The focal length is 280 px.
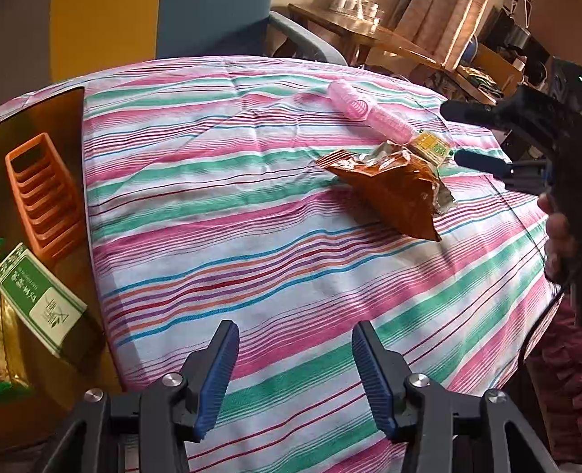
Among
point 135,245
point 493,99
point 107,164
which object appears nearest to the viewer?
point 135,245

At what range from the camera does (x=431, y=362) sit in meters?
0.156

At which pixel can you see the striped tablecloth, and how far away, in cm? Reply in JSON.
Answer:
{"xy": [256, 231], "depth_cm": 19.0}

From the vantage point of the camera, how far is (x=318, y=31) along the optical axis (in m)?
0.979

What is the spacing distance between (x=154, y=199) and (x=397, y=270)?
0.188 metres

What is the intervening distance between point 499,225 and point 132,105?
18.24 inches

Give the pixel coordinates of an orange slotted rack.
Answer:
(46, 202)

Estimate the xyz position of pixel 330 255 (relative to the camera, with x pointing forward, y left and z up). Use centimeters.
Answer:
(19.1, -2.7, -1.3)

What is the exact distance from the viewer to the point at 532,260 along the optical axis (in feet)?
0.872

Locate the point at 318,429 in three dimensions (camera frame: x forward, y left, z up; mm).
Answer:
(121, -15, -101)

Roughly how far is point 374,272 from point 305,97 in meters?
0.253

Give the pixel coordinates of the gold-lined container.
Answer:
[30, 127]

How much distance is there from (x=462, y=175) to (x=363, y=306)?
0.279 m

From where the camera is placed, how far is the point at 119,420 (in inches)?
2.32

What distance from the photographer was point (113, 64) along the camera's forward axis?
614 millimetres

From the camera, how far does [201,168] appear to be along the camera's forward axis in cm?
21.5

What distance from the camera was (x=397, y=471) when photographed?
11.4 centimetres

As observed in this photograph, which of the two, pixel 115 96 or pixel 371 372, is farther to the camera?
pixel 115 96

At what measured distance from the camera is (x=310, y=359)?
144 mm

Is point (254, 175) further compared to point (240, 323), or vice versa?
point (254, 175)

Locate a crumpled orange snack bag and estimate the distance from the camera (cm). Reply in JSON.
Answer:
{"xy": [396, 190], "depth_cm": 20.0}

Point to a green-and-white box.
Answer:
[42, 301]
